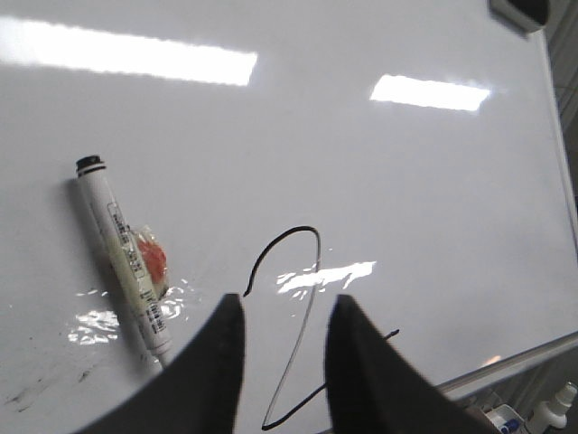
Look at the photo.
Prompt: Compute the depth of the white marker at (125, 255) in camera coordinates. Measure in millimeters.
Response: The white marker at (125, 255) is at a depth of 251 millimeters.

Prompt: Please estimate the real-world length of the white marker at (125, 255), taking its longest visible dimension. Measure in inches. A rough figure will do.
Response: Lengthwise, the white marker at (125, 255) comes in at around 5 inches.

